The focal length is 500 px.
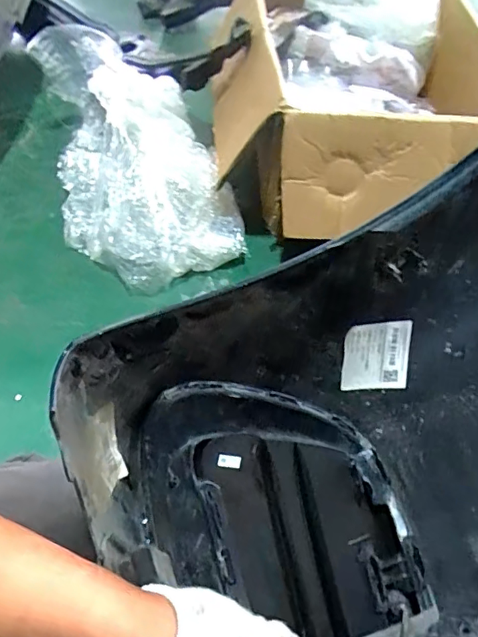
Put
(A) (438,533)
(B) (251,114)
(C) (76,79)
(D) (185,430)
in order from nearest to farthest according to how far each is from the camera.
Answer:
(D) (185,430) < (A) (438,533) < (B) (251,114) < (C) (76,79)

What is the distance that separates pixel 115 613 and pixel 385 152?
0.813m

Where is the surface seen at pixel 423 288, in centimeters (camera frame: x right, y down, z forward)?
(18.0, -2.9, 48.8)

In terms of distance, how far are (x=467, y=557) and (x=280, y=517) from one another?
22.7 centimetres

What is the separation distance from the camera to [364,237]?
444mm

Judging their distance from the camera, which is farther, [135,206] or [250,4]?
[250,4]

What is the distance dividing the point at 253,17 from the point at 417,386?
3.770ft

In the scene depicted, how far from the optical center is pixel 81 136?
1.233 meters

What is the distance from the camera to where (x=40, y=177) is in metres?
1.149

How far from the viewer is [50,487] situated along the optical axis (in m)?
0.461

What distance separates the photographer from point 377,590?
477mm

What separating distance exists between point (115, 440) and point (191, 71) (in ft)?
3.436

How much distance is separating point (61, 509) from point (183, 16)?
5.888 feet

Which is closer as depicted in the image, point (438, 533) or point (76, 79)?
point (438, 533)

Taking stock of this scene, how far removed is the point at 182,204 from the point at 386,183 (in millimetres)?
387

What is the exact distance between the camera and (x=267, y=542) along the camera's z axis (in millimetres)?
471

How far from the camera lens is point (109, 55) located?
1.164 m

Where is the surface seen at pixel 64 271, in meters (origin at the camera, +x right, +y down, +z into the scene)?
(-0.350, -0.094, 1.004)

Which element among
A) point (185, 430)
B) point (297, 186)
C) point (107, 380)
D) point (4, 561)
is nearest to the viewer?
point (4, 561)

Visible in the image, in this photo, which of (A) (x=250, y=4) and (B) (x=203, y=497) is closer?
(B) (x=203, y=497)

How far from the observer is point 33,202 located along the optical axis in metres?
1.117

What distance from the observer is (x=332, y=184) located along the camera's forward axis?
94.2 cm

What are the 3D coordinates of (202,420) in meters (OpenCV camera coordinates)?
(-0.036, 0.101, 0.498)
